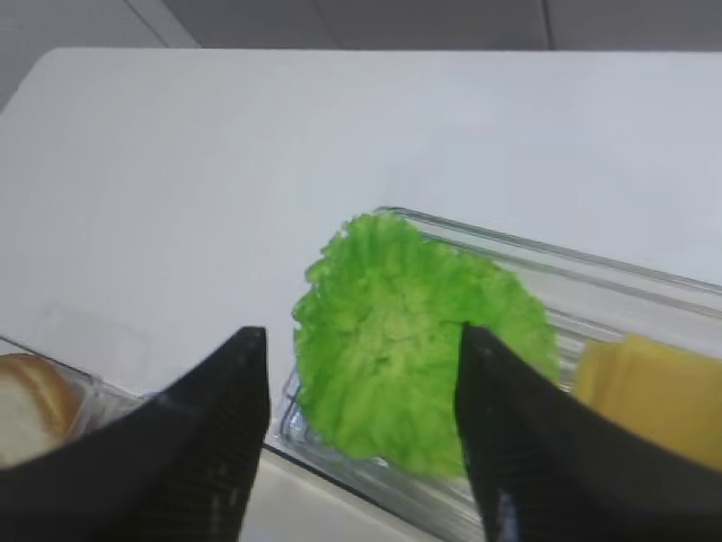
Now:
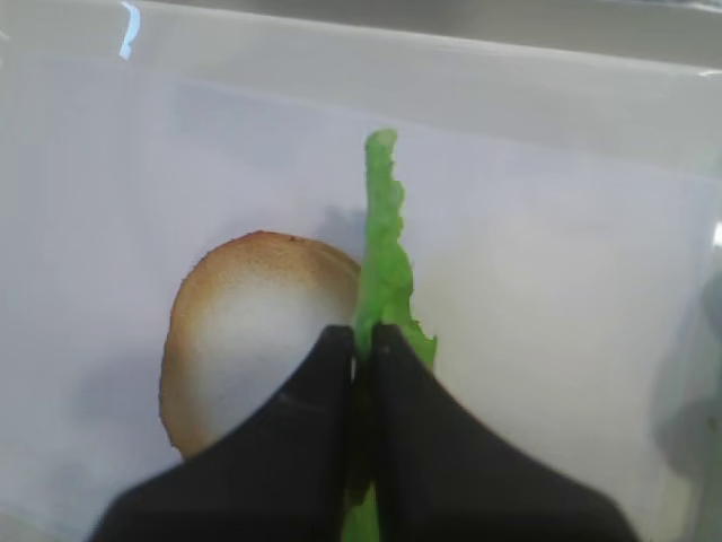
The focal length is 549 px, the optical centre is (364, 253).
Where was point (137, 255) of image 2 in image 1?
out of view
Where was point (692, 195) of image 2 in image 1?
out of view
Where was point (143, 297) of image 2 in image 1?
out of view
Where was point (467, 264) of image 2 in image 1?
out of view
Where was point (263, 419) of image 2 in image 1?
on the gripper
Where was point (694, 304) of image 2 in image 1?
out of view
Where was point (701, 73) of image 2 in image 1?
out of view
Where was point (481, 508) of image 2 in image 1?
on the gripper
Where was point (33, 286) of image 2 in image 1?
out of view
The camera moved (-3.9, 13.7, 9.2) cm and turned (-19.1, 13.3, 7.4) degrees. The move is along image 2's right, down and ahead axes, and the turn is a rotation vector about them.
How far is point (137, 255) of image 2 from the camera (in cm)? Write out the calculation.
In image 1: out of view, so can't triangulate
Depth by eye ≈ 24.0 cm
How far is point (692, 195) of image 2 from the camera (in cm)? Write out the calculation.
In image 1: out of view, so can't triangulate
Depth by eye ≈ 19.6 cm
